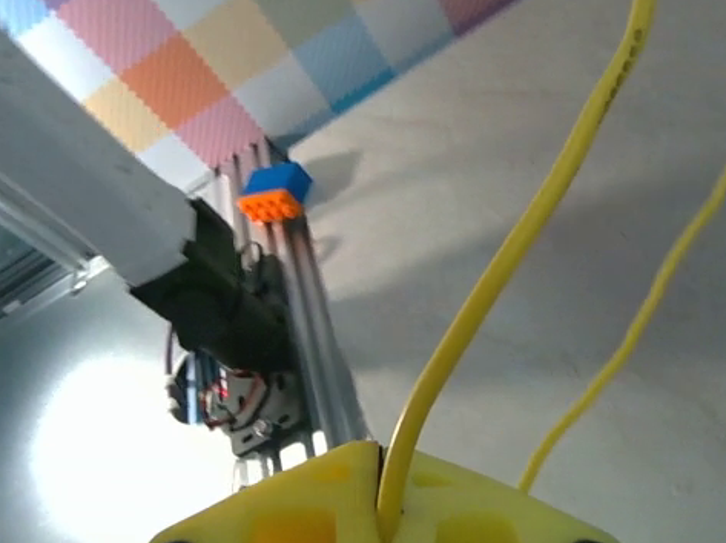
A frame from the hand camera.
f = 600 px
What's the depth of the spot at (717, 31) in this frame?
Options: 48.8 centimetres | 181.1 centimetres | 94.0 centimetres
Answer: 48.8 centimetres
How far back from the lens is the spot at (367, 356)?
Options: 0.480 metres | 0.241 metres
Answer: 0.480 metres
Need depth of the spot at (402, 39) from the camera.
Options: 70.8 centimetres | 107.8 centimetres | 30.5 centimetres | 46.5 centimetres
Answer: 70.8 centimetres
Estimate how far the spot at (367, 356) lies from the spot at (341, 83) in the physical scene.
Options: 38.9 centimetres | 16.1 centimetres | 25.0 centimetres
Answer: 38.9 centimetres
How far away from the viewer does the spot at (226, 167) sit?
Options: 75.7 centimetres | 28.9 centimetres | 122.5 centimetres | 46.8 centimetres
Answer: 75.7 centimetres
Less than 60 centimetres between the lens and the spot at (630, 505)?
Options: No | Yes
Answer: Yes
